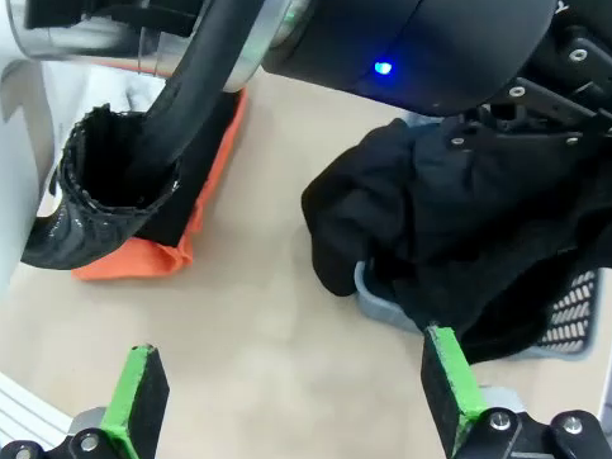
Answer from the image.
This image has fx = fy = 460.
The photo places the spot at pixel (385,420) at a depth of 44.3 centimetres.
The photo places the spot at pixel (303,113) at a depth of 57.1 centimetres.
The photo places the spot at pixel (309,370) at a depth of 46.4 centimetres.
